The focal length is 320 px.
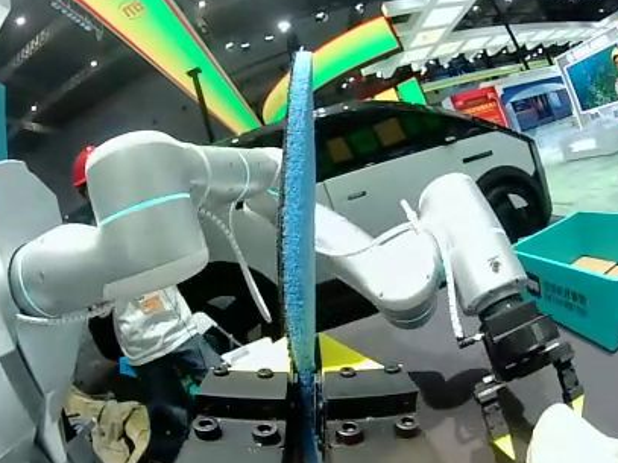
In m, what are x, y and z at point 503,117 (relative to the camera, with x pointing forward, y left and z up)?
(5.766, -4.234, 2.435)

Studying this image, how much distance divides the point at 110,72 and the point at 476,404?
23.648ft

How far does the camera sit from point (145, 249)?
320 mm

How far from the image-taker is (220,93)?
6.151m

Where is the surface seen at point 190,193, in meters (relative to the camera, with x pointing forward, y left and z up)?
(0.382, 0.148, 0.047)

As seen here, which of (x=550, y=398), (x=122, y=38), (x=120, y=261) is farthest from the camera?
(x=122, y=38)

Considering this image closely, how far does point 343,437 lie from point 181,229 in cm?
32.2

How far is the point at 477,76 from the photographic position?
6.097 meters

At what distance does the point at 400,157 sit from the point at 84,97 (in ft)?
21.704

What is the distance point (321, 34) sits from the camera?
6.091m

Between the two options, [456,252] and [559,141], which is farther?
[559,141]

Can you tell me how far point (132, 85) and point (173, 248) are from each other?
23.386ft

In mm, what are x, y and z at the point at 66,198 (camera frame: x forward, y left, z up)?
(5342, 5099, 656)

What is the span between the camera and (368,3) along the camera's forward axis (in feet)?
18.473

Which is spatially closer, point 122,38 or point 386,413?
point 386,413

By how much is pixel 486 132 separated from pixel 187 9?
5.525 meters

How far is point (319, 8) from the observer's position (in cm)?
557.7

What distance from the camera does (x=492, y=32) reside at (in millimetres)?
5805

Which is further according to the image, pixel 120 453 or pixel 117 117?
pixel 117 117

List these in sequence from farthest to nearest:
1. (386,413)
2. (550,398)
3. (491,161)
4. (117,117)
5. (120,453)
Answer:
(117,117)
(491,161)
(120,453)
(550,398)
(386,413)

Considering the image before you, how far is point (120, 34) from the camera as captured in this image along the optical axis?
4.333 metres

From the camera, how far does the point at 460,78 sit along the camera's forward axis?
6146 millimetres

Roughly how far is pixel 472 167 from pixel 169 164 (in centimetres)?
277.5
